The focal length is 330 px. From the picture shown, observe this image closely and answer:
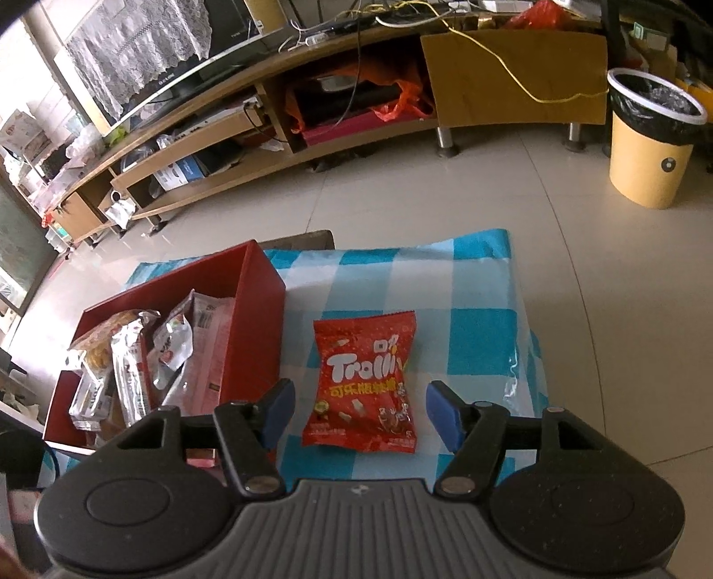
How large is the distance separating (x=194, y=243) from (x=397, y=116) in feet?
2.438

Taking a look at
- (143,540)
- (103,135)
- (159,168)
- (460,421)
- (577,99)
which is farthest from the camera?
(103,135)

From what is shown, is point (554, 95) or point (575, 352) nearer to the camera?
point (575, 352)

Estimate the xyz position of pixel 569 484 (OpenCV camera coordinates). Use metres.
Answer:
(0.041, 0.034, 0.049)

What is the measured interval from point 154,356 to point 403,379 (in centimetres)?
20.4

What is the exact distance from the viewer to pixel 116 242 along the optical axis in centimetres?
133.1

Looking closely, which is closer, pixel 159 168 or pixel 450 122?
pixel 450 122

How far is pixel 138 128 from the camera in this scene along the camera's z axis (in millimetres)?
961

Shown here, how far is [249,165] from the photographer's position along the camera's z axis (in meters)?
0.914

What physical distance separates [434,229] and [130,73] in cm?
117.3

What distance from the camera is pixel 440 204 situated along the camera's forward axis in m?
0.740

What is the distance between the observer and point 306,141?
2.663 feet

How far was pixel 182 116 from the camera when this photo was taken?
691 mm

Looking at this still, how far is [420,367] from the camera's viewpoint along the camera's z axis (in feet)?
0.782

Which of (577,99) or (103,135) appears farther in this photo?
(103,135)

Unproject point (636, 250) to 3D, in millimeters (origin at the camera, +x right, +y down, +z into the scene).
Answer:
(581, -126, 509)

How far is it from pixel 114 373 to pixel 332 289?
0.241 m

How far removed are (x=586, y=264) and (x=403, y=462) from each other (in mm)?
561

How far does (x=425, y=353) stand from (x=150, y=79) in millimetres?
1249

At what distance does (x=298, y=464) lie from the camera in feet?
0.729

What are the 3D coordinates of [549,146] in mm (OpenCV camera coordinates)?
(545, -469, 754)

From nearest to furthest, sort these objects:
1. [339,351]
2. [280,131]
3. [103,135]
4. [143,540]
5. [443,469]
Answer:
[143,540] < [443,469] < [339,351] < [280,131] < [103,135]

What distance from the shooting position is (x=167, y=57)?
27.79 inches
